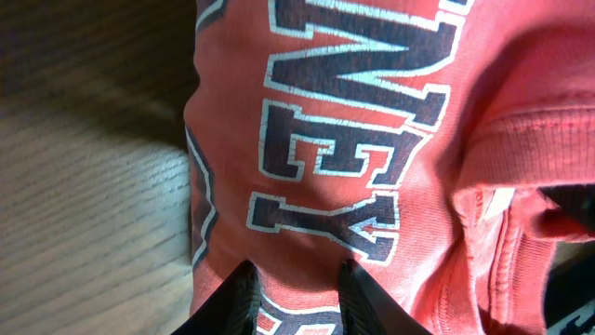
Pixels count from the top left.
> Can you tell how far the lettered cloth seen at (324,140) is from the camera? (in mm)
75 mm.
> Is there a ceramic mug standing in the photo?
No, there is no mug in view.
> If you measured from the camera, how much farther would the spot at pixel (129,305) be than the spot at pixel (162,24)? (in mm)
42 mm.
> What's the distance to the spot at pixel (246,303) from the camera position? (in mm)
75 mm.
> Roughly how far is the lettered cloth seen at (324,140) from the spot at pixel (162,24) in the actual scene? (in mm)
74 mm.
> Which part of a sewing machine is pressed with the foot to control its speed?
The foot pedal
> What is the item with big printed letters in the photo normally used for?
Wearing as clothing
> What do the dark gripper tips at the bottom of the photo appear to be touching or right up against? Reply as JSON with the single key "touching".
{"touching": "red fabric"}
